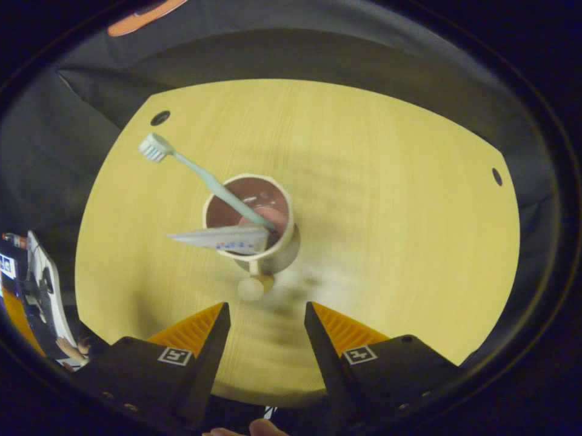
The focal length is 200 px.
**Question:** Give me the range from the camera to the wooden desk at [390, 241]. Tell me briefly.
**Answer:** Depth: 25.8 centimetres.

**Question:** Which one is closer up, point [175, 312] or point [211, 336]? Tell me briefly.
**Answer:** point [211, 336]

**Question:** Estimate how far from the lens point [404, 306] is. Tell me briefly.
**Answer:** Estimated at 23.1 centimetres.

